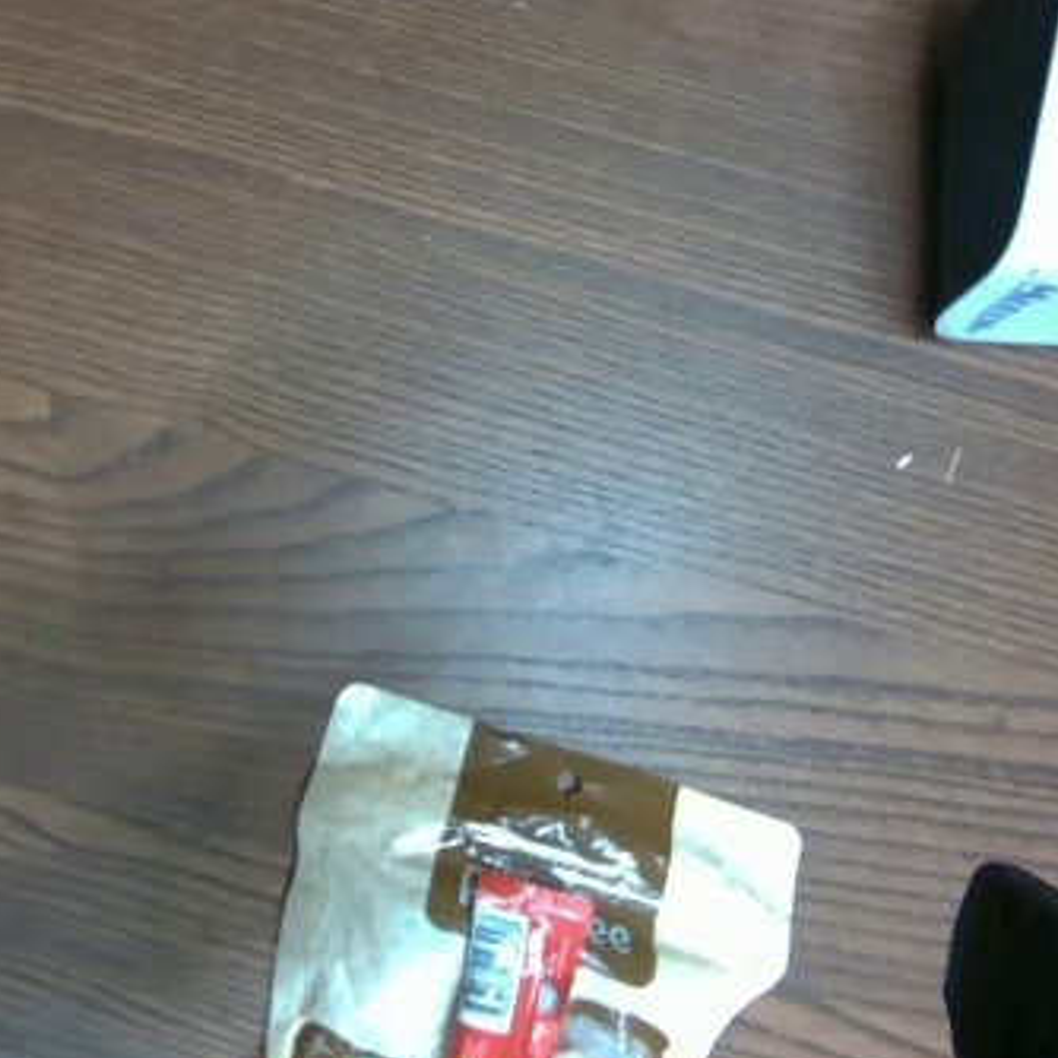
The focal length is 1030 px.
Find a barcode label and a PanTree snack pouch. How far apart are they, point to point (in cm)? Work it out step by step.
Barcode label: at (495, 955), depth: about 30.5 cm
PanTree snack pouch: at (448, 799), depth: about 32.7 cm
Offset in the image plane: about 4.3 cm
Depth offset = 32.7 - 30.5 = 2.2 cm
Straight-line distance = sqrt(offset in the image plane^2 + depth offset^2) = sqrt(4.3^2 + 2.2^2) = 4.8 cm
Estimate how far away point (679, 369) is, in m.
0.34
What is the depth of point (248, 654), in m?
0.33
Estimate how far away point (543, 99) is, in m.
0.34
